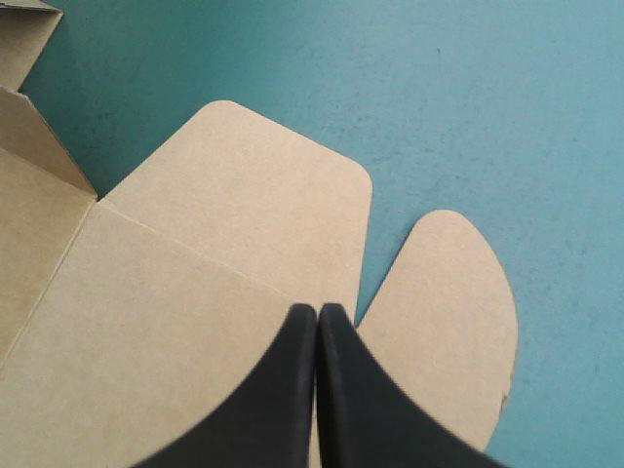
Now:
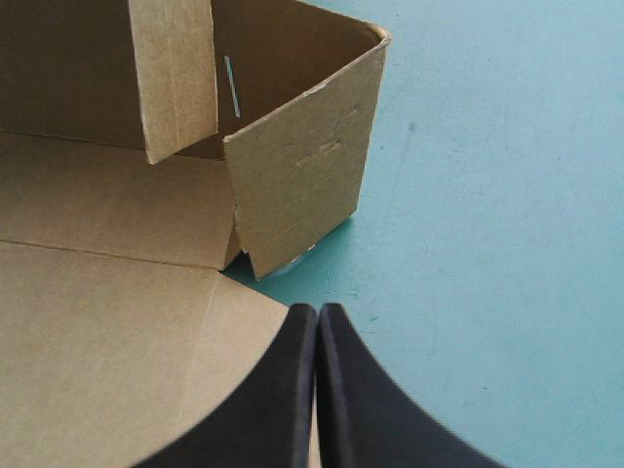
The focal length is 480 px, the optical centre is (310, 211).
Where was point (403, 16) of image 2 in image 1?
[444, 55]
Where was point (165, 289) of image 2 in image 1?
out of view
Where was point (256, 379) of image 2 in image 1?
on the gripper
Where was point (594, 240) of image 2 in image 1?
out of view
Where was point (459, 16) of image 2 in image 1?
[534, 53]
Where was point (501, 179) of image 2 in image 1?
[560, 362]
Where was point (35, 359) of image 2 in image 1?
out of view
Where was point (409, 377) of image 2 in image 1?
out of view
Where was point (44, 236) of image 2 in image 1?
out of view
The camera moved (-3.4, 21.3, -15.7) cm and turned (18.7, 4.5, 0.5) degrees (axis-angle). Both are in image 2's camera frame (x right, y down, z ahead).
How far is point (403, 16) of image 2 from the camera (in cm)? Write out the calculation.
In image 1: (444, 55)
Lens distortion: small
Corrected for the turn = (444, 55) rotated by (-18.7, -4.5, -0.5) degrees = (398, 217)
Shift in y = 217 - 16 = 201 px
Pixels from centre = 217 - 211 = 6 px
Depth = (focal length * move down - pixels from centre * move ahead) / shift = (480 * 21.3 - 6 * (-15.7)) / 201 = (10224 - (-94.2)) / 201 = 10318.2 / 201 = 51.3 cm
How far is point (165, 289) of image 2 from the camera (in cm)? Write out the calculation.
In image 1: out of view, so can't triangulate
Depth by eye ~ 35.8 cm
